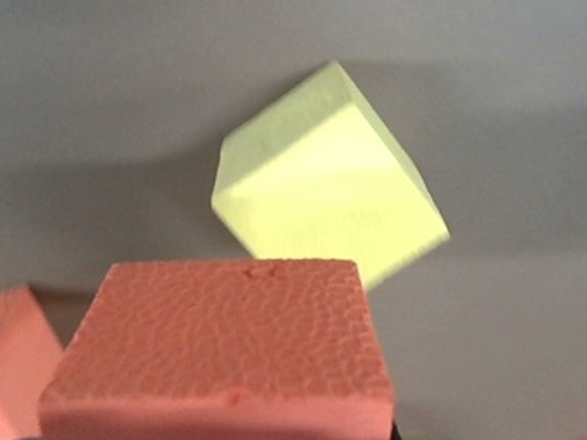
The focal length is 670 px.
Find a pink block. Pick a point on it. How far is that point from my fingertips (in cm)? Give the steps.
Where the fingertips would meet: at (232, 392), depth ≈ 16.4 cm
Pink block: at (216, 404), depth ≈ 11.0 cm
Forward = object depth − fingertip depth = 11.0 − 16.4 = -5.4 cm
Right of the fingertips ≈ 0.1 cm
Down from the fingertips ≈ -1.8 cm
Distance = √(forward² + right² + down²) = √((-5.4)² + 0.1² + (-1.8)²) = 5.7 cm
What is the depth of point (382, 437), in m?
0.113
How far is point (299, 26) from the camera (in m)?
0.267
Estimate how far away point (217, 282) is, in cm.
15.4
